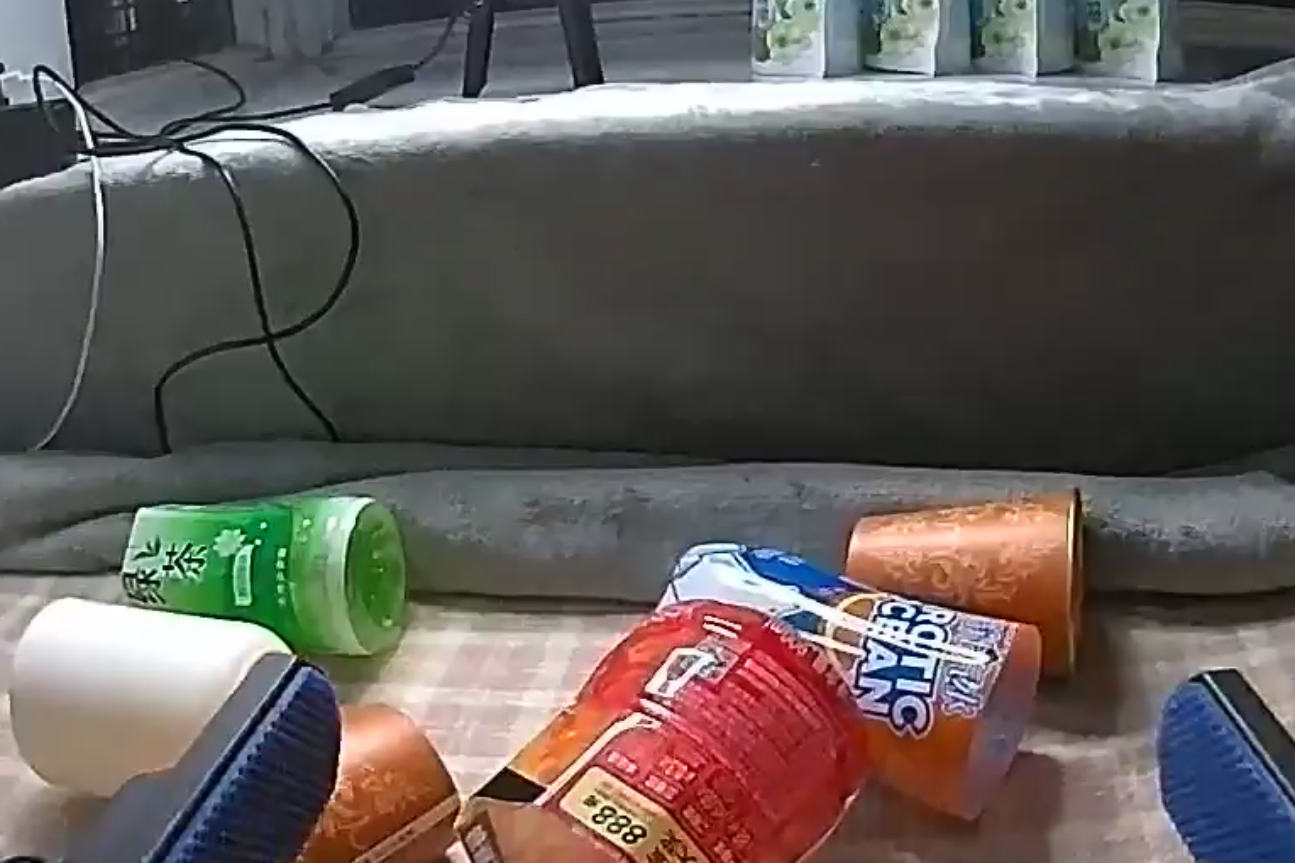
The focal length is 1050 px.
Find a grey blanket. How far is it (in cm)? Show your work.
Pixel: (495, 523)
Endpoints: (633, 460), (635, 599)
Apparent size = √((635 - 633)² + (599 - 460)²) = 139 px
Physical size ≈ 5.8 cm
Distance from the camera = focal length × physical size / apparent size = 1050 × 5.8 / 139 = 43.8 cm
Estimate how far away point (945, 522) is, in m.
0.37
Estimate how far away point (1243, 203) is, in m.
0.40
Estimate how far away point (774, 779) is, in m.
0.25
